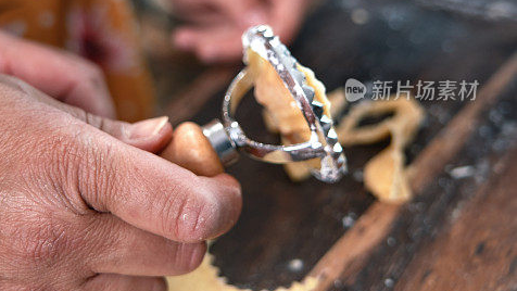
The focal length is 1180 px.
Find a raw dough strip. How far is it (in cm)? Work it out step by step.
Pixel: (392, 156)
Opposite edges: (379, 99), (390, 201)
Span in the image = √((390 − 379)² + (201 − 99)²) = 103 px
True span ≈ 5.3 cm
Depth = focal length × true span / span in the image = 1180 × 5.3 / 103 = 60.7 cm
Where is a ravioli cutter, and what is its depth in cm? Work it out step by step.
Pixel: (237, 141)
Opposite edges: (163, 152), (324, 109)
Span in the image = √((324 − 163)² + (152 − 109)²) = 167 px
True span ≈ 7.0 cm
Depth = focal length × true span / span in the image = 1180 × 7.0 / 167 = 49.5 cm
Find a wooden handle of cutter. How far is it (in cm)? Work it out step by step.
Pixel: (192, 151)
Opposite edges: (173, 134), (219, 174)
Span in the image = √((219 − 173)² + (174 − 134)²) = 61 px
True span ≈ 2.6 cm
Depth = focal length × true span / span in the image = 1180 × 2.6 / 61 = 50.3 cm
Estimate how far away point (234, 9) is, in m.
0.688
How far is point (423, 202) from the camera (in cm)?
57.7
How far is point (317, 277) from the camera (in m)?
0.547
